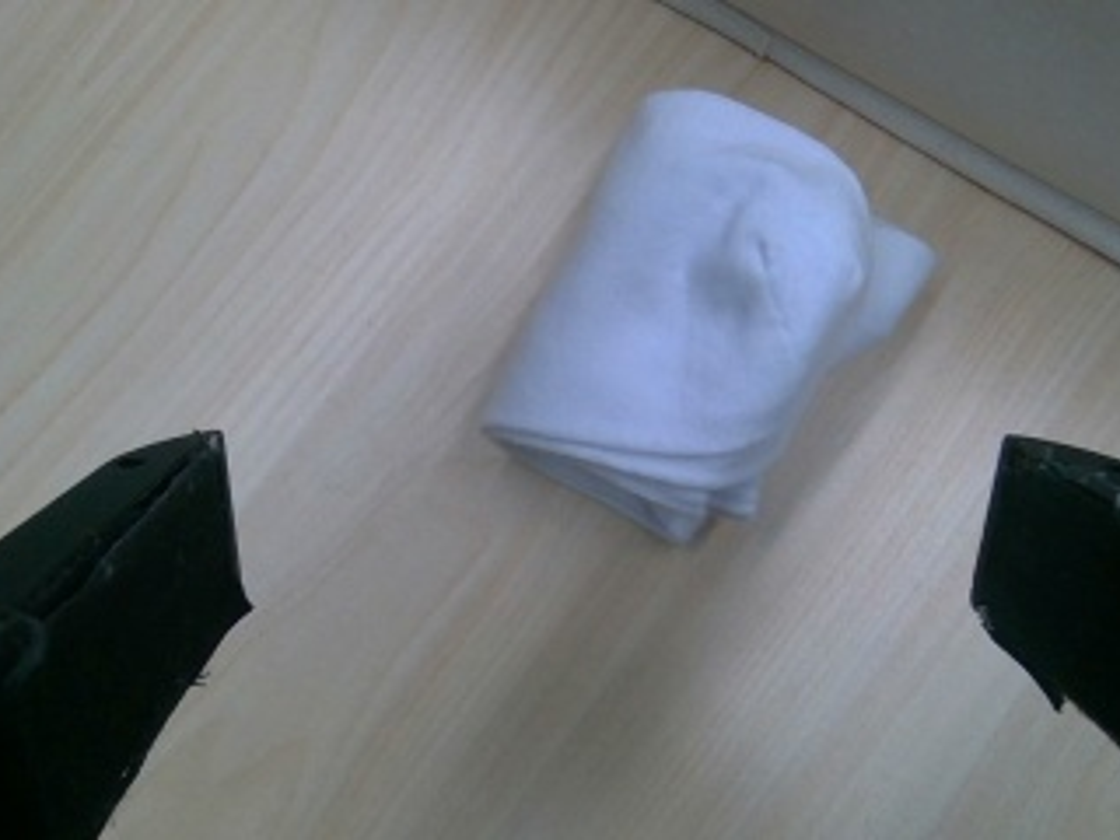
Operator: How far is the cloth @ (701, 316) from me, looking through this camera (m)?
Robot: 0.161 meters
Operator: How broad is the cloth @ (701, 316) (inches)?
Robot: 2.5 inches
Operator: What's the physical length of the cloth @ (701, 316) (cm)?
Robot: 9.7 centimeters
